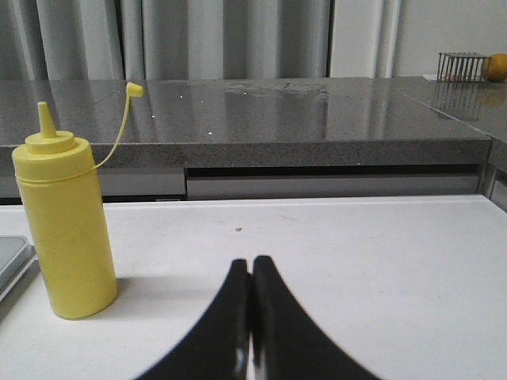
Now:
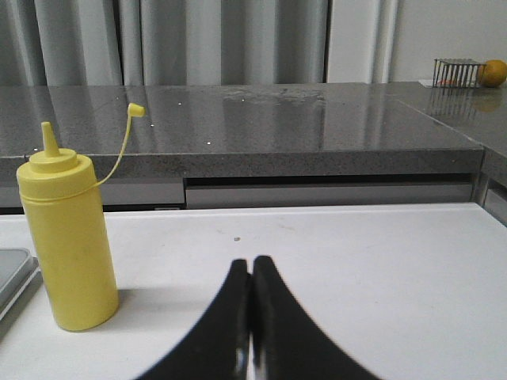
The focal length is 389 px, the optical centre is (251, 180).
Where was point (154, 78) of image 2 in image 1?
[156, 73]
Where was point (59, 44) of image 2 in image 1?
[60, 38]
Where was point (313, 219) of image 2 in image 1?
[316, 210]
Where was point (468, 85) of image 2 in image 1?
[473, 79]
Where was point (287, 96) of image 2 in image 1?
[290, 90]
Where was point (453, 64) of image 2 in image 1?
[458, 57]
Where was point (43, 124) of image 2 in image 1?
[39, 104]
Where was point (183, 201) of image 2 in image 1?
[184, 192]
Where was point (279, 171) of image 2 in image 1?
[281, 161]
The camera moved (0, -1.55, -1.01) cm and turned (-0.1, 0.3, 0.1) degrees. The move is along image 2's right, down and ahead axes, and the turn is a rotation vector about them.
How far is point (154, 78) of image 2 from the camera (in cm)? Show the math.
Match in image 1: (156, 73)
Lens distortion: small
With the camera's turn undone = (156, 73) rotated by (0.1, -0.3, -0.1) degrees = (154, 72)
Disparity in y = 72 - 78 = -6 px, too small to triangulate
Depth ≈ 114.4 cm
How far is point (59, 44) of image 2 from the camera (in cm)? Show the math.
Match in image 1: (60, 38)
Lens distortion: small
With the camera's turn undone = (60, 38) rotated by (0.1, -0.3, -0.1) degrees = (57, 37)
Disparity in y = 37 - 44 = -7 px, too small to triangulate
Depth ≈ 111.3 cm
